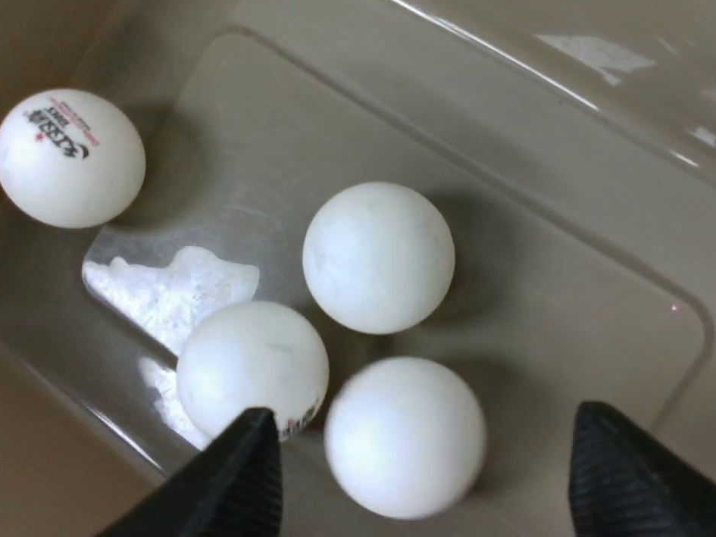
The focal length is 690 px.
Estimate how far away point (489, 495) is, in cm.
18.9
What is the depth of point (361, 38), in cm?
20.6
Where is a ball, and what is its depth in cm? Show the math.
Pixel: (70, 157)
Edges: (69, 89), (69, 227)
Apparent size = 227 - 89 = 138 px
Actual size: about 3.7 cm
Distance = focal length * actual size / apparent size = 690 * 3.7 / 138 = 18.5 cm
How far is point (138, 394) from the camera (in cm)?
21.1
